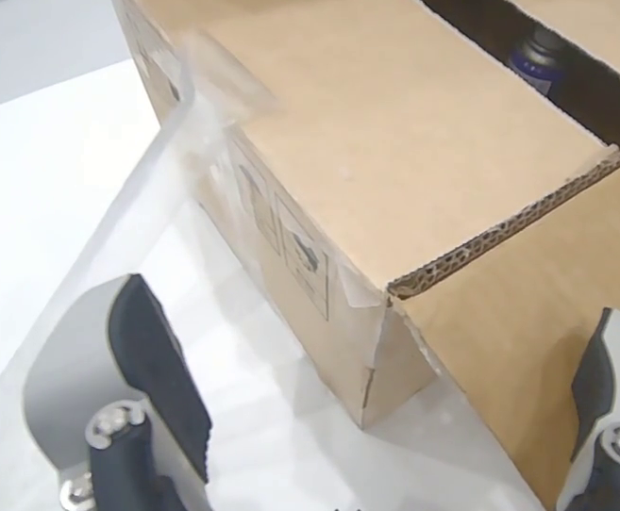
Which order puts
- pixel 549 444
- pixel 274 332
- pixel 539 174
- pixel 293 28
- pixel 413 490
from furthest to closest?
pixel 274 332
pixel 413 490
pixel 293 28
pixel 539 174
pixel 549 444

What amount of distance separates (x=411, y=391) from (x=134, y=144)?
0.993 ft

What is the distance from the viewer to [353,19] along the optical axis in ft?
0.643

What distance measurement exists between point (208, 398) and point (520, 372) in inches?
8.20

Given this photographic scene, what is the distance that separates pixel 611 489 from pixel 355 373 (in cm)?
13.4

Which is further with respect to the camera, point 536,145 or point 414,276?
point 536,145

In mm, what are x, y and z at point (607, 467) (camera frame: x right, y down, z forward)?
(51, 36, 68)

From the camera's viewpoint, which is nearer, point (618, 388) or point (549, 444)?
point (618, 388)

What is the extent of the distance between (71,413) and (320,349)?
5.95 inches

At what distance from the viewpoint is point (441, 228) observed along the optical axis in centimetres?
13.6

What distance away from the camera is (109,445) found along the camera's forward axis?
78 millimetres

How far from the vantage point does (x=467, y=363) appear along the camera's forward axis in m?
0.114

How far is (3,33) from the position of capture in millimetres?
1675

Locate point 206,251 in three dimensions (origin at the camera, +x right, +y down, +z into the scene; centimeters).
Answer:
(-7.4, -0.3, 33.6)

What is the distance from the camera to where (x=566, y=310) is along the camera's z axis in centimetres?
12.2

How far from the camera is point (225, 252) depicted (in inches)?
13.19

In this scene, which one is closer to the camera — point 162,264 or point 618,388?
point 618,388

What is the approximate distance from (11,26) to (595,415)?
6.915 ft

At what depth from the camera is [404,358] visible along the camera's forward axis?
186 millimetres

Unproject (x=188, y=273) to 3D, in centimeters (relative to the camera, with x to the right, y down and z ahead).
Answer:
(-8.4, 1.3, 32.6)

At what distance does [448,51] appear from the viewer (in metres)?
0.183

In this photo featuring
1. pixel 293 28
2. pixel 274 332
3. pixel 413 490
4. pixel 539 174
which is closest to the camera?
pixel 539 174

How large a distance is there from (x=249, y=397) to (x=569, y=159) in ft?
0.707
